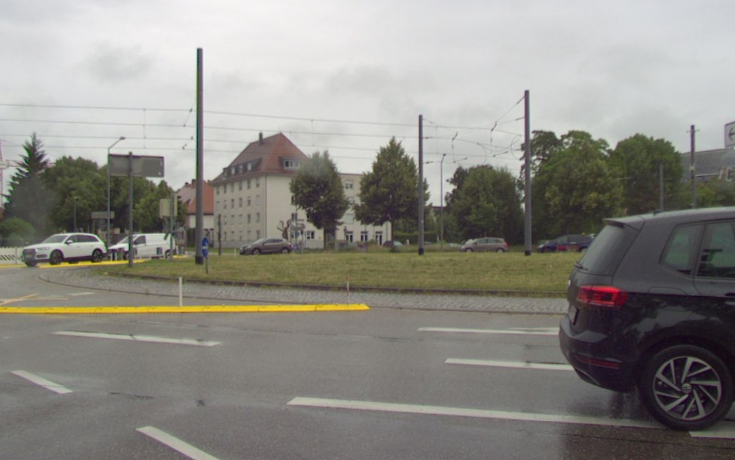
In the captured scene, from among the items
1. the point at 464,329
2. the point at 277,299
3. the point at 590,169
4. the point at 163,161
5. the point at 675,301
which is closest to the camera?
the point at 675,301

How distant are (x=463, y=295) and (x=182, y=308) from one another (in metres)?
5.27

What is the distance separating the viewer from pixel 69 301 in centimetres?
1419

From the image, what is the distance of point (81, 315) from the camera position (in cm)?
1213

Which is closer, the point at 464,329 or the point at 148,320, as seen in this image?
the point at 464,329

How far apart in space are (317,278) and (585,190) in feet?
201

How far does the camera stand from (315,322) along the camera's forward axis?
10.8 metres

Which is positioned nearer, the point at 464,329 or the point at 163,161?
the point at 464,329

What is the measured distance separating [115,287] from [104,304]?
3803 millimetres

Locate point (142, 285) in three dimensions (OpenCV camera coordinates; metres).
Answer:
(-5.56, 1.31, 17.00)

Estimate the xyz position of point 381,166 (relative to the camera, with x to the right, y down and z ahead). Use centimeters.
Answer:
(141, -654, 7384)

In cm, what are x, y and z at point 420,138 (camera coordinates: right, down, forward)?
(332, -563, 4436)

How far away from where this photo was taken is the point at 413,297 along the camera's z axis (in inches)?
514

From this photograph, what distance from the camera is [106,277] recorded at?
20.5 meters

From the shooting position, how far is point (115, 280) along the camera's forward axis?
62.3 ft

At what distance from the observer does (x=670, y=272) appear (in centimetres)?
507

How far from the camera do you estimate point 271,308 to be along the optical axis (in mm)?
12017

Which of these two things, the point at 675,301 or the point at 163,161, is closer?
the point at 675,301

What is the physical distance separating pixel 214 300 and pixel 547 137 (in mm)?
70587

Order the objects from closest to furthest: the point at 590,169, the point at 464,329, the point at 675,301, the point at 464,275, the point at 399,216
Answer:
the point at 675,301
the point at 464,329
the point at 464,275
the point at 590,169
the point at 399,216

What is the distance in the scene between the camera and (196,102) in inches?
1092

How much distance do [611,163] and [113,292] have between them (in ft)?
232

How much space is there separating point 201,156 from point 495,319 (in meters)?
19.4
